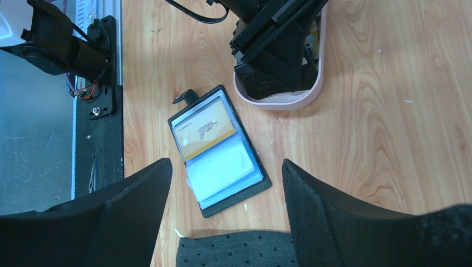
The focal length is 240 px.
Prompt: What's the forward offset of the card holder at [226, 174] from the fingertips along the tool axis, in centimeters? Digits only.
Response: 7.3

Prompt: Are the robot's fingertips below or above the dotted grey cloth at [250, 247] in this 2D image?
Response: above

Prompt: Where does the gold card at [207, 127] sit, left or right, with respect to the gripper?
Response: left

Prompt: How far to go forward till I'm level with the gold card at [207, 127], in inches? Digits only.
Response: 5.5

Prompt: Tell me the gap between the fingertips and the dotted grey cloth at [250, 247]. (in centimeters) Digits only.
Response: 19.1

